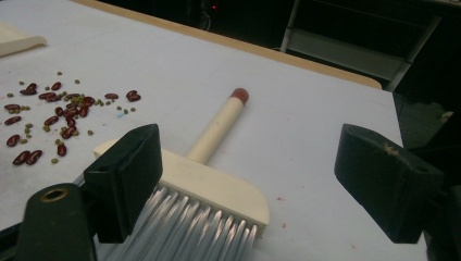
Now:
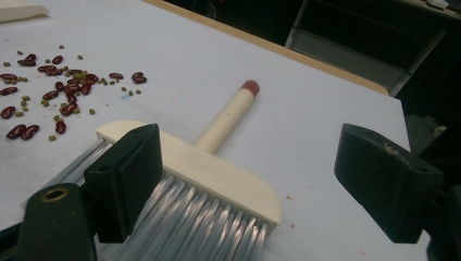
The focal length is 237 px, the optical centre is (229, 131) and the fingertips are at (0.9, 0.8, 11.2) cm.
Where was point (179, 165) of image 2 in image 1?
[172, 177]
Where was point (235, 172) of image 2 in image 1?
[225, 179]
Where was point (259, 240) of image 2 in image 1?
[249, 242]
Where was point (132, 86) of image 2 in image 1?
[126, 104]
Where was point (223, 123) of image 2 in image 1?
[213, 133]
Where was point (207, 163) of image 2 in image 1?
[198, 173]
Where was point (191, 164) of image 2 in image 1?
[183, 175]
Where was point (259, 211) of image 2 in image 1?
[248, 214]
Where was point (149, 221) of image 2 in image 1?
[147, 228]
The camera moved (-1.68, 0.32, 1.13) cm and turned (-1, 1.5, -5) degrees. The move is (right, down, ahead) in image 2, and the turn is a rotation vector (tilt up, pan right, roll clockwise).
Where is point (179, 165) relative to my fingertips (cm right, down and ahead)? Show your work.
Match in image 1: (172, 177)
Lens distortion: small
Without the rotation = (172, 177) rotated by (1, -1.5, 5) degrees = (162, 168)
Disparity in x = 162 − 179 = -17 px
Pixels from centre = 162 − 229 = -67 px
Depth = (focal length × move right − pixels from centre × move ahead) / disparity = (237 × (-1.68) − (-67) × 1.13) / (-17) = (-398.16 − (-75.71)) / (-17) = -322.45 / (-17) = 19.0 cm
Right of the camera = (x − centre x) × depth / focal length = (179 − 229) × 19.0 / 237 = -4.0 cm
Down from the camera = (y − centre y) × depth / focal length = (165 − 131) × 19.0 / 237 = 2.7 cm
From the fingertips = (right, down, depth) − fingertips = (-4.0, 2.7, 19.0) − (0.9, 0.8, 11.2) = (-4.9, 1.9, 7.8) cm
If I closed now, would that point be between the fingertips? no
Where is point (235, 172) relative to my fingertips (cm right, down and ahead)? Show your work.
Match in image 1: (225, 179)
Lens distortion: small
Without the rotation = (225, 179) rotated by (1, -1.5, 5) degrees = (215, 174)
Disparity in x = 215 − 235 = -20 px
Pixels from centre = 215 − 229 = -14 px
Depth = (focal length × move right − pixels from centre × move ahead) / disparity = (237 × (-1.68) − (-14) × 1.13) / (-20) = (-398.16 − (-15.82)) / (-20) = -382.34 / (-20) = 19.1 cm
Right of the camera = (x − centre x) × depth / focal length = (235 − 229) × 19.1 / 237 = 0.5 cm
Down from the camera = (y − centre y) × depth / focal length = (172 − 131) × 19.1 / 237 = 3.3 cm
From the fingertips = (right, down, depth) − fingertips = (0.5, 3.3, 19.1) − (0.9, 0.8, 11.2) = (-0.4, 2.5, 7.9) cm
If I closed now, would that point be between the fingertips? no
